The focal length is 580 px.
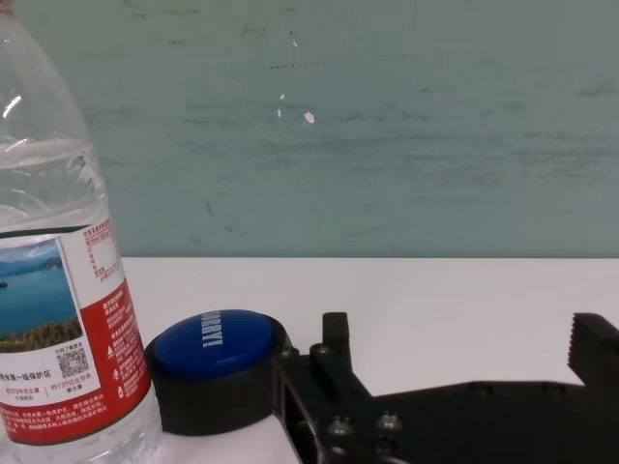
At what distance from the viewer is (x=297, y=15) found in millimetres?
463

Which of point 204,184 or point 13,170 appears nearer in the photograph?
point 13,170

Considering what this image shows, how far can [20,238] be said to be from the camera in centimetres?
21.4

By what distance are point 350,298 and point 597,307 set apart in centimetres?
16.7

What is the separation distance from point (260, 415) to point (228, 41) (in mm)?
317

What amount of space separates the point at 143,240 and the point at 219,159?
0.394ft

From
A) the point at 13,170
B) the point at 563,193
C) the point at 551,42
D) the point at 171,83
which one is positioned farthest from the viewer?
the point at 171,83

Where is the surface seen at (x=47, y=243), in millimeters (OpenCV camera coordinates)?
(-100, 1, 219)

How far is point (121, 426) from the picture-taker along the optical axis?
253mm

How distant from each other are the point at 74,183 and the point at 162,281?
0.955 ft

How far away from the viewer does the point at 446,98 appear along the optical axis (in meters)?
0.454

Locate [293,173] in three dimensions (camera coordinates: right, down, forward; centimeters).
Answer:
(-2.2, -5.8, 50.9)

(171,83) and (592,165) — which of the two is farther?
(171,83)

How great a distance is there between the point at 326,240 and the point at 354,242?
2.6 centimetres

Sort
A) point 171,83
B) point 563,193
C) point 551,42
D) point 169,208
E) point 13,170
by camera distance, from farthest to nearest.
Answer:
1. point 169,208
2. point 171,83
3. point 563,193
4. point 551,42
5. point 13,170

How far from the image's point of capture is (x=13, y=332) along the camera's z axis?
22.3 cm

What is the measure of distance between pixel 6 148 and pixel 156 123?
327 mm

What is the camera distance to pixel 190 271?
527 mm

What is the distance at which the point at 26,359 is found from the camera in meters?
0.226

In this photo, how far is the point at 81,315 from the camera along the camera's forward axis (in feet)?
0.759

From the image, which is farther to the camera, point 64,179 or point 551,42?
point 551,42

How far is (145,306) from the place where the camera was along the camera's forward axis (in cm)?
46.2

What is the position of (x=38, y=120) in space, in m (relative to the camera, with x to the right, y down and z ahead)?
(-0.105, -0.045, 0.221)
